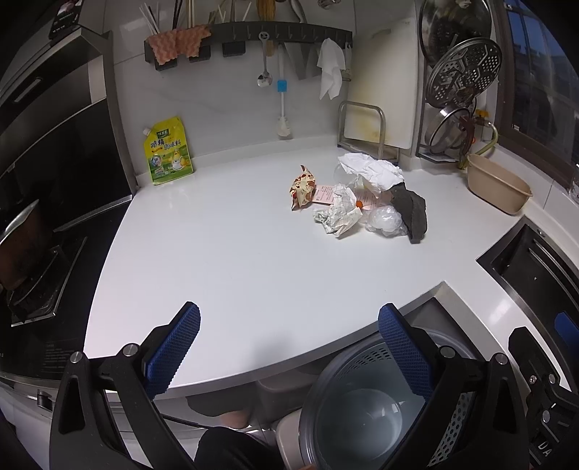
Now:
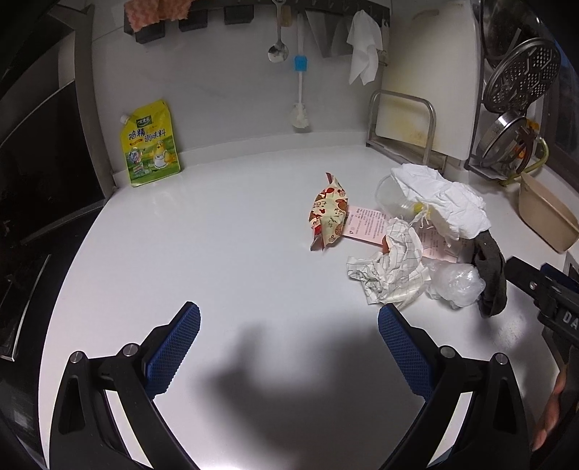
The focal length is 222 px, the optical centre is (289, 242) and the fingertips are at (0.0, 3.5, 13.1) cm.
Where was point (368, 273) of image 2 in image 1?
[324, 214]
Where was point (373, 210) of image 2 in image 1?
[332, 186]
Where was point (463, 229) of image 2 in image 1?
[381, 184]
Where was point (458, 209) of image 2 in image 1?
[377, 173]
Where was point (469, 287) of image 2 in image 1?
[389, 216]
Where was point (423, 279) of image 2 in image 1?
[357, 215]
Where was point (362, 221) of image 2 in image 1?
[324, 193]
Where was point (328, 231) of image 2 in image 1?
[301, 197]
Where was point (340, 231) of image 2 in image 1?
[309, 197]
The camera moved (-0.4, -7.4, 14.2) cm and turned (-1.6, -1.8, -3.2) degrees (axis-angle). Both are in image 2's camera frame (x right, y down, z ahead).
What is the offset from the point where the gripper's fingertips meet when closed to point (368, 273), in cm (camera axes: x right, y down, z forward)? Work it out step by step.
Match in image 1: (324, 214)
Lens distortion: small
With the camera's turn undone = (324, 214) rotated by (1.6, 1.8, 3.2) degrees = (333, 210)
Disparity in y = 210 − 273 = -63 px
Pixels from centre = 210 − 242 = -32 px
Depth = (focal length × move down − pixels from centre × move ahead) ÷ disparity = (222 × (-7.4) − (-32) × 14.2) ÷ (-63) = (-1642.8 − (-454.4)) ÷ (-63) = -1188.4 ÷ (-63) = 18.9 cm
Right of the camera ≈ 7.0 cm
Down from the camera ≈ 2.9 cm
Offset = (right, down, depth) − fingertips = (7.0, 2.9, 18.9) − (0.0, 3.5, 13.1) = (7.0, -0.6, 5.8) cm
Would closing now pinch that exact spot? no
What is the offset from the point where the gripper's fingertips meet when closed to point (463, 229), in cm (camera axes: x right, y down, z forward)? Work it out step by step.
Match in image 1: (381, 184)
Lens distortion: too large to triangulate
Depth by eye ≈ 15.1 cm
Right of the camera ≈ 15.3 cm
Down from the camera ≈ -1.1 cm
Offset = (right, down, depth) − fingertips = (15.3, -1.1, 15.1) − (0.0, 3.5, 13.1) = (15.3, -4.6, 2.0) cm
Would closing now pinch that exact spot? no
